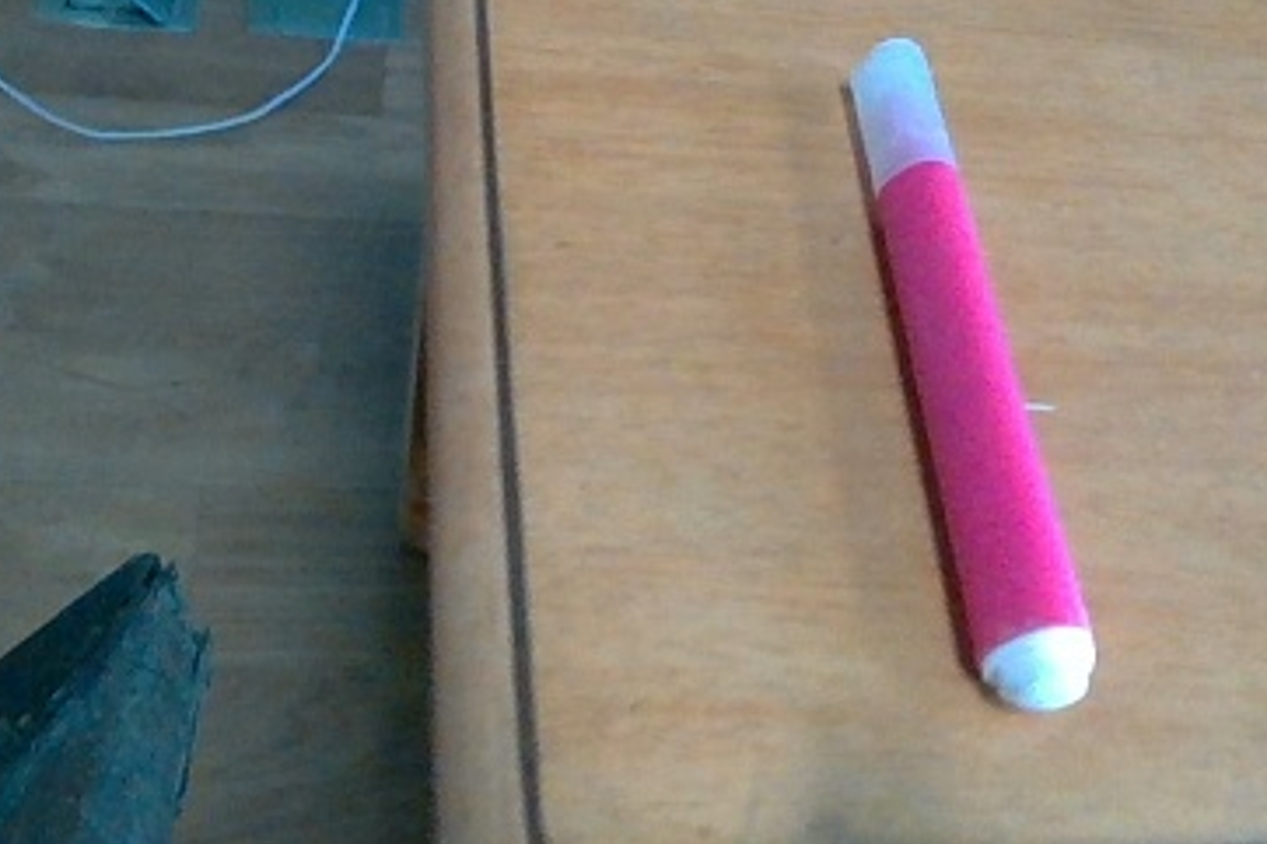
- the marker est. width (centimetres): 1.6
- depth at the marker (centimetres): 20.9
